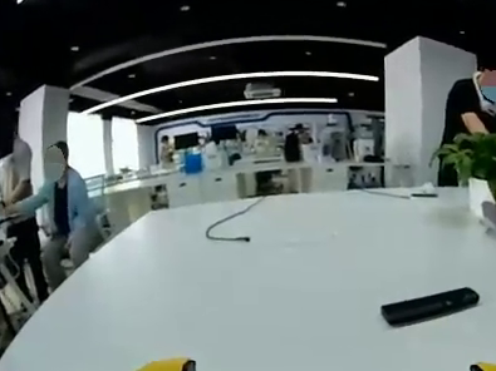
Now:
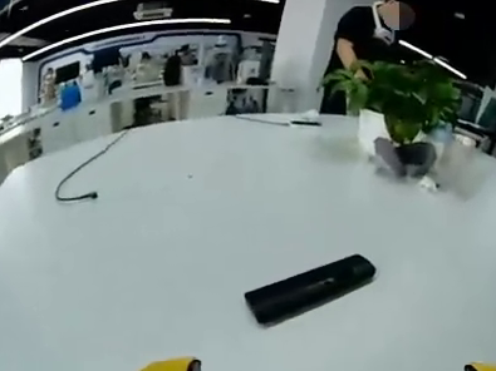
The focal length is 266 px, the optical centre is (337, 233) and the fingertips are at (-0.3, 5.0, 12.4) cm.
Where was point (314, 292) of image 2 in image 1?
[433, 309]
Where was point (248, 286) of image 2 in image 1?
[383, 301]
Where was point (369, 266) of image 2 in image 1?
[475, 295]
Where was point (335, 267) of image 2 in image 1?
[450, 294]
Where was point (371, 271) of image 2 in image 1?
[475, 298]
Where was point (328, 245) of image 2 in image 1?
[444, 280]
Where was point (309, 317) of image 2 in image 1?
[427, 327]
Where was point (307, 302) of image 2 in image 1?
[427, 315]
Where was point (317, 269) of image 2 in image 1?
[437, 295]
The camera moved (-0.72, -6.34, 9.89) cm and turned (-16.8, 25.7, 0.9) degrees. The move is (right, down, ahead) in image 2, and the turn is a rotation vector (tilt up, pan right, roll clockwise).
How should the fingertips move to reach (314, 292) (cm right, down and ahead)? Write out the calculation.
Same point in image 1: (433, 309)
Lens distortion: too large to triangulate
Depth ≈ 26.7 cm
Right of the camera ≈ -2.4 cm
Down from the camera ≈ 6.1 cm
Offset = (right, down, depth) - fingertips = (-2.4, 6.1, 26.7) - (-0.3, 5.0, 12.4) = (-2.1, 1.1, 14.3) cm
Would the fingertips close on that exact spot? no
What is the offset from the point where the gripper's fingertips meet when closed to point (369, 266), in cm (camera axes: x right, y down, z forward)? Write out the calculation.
Same point in image 1: (475, 295)
Lens distortion: too large to triangulate
Depth ≈ 31.4 cm
Right of the camera = (x - centre x) · depth / focal length = (369 - 337) · 31.4 / 266 = 3.8 cm
Down from the camera = (y - centre y) · depth / focal length = (266 - 233) · 31.4 / 266 = 3.9 cm
Offset = (right, down, depth) - fingertips = (3.8, 3.9, 31.4) - (-0.3, 5.0, 12.4) = (4.1, -1.1, 19.0) cm
Would the fingertips close on that exact spot? no
